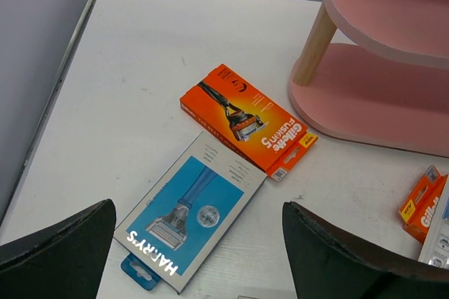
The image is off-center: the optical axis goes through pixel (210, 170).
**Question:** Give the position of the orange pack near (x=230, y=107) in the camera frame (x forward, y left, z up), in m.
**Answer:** [0.472, -0.031, 0.095]

